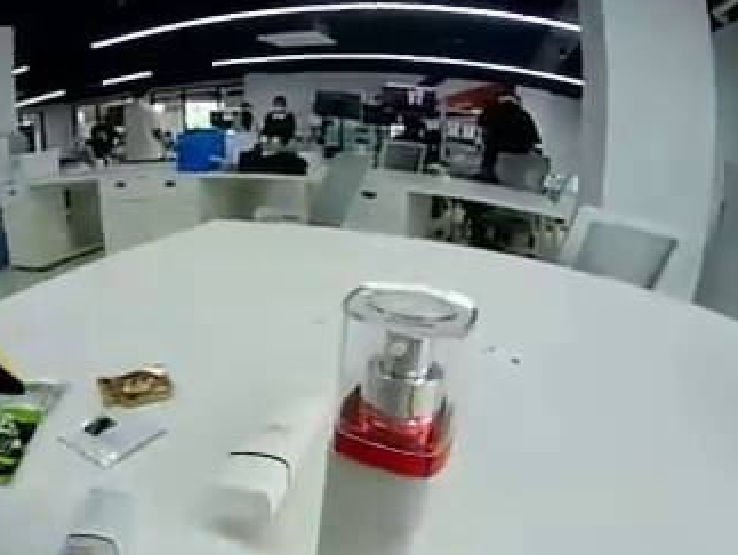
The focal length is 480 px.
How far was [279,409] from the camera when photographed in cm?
37.5

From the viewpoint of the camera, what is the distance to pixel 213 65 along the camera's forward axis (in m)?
5.451

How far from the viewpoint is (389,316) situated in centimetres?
14.1

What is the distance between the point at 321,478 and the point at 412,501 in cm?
18.0

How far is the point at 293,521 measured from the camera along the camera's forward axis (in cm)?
25.9

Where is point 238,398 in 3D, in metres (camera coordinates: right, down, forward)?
(-0.109, 0.102, 0.388)

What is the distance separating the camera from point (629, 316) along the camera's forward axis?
29.77 inches

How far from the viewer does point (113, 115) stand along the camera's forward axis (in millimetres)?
4740

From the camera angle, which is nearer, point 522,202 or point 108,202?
point 522,202

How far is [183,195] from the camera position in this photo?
2.648m

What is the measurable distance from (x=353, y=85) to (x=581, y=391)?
238.64 inches

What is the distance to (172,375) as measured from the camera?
41.4 cm

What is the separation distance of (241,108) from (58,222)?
9.619ft

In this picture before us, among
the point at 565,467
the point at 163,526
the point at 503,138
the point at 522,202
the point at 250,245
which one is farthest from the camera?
the point at 503,138

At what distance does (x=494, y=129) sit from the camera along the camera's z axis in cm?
422.8

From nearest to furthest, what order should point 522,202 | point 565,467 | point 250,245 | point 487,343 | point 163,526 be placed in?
point 163,526 < point 565,467 < point 487,343 < point 250,245 < point 522,202

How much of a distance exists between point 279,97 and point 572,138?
3.714 metres

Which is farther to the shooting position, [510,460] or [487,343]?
[487,343]

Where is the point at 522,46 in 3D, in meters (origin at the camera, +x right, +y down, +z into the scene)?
(2.122, -2.962, 5.496)

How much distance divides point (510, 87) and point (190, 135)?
4.501 m

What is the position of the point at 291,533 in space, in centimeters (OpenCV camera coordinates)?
(-4.0, 14.7, 24.9)

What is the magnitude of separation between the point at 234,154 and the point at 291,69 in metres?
3.414
